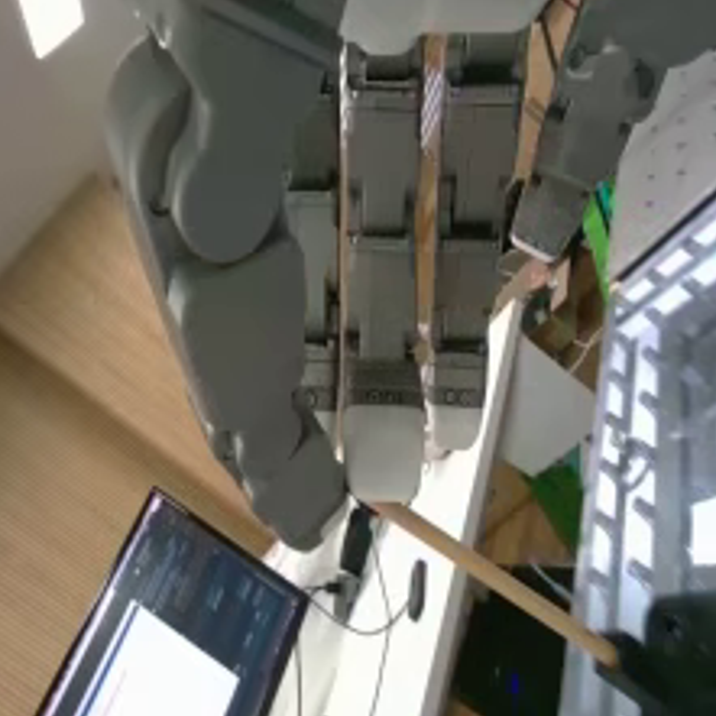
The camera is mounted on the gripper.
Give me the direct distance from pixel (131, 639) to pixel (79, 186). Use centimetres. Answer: 256.9 centimeters or so.
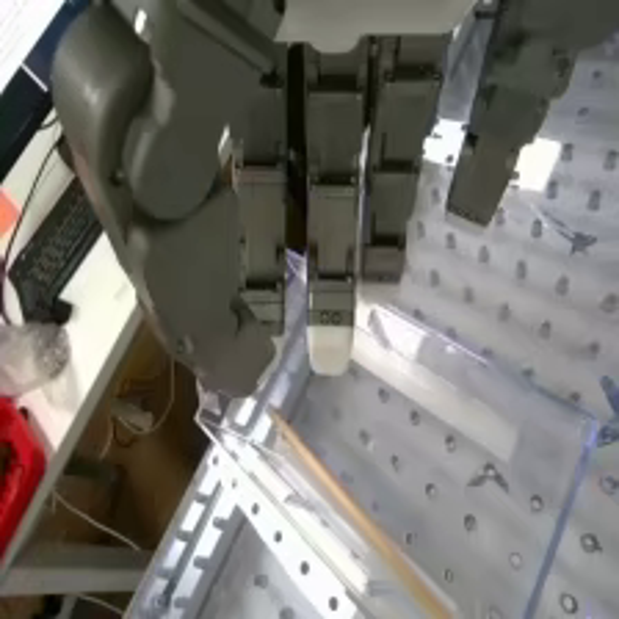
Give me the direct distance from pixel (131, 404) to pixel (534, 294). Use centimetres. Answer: 143.6 centimeters or so.
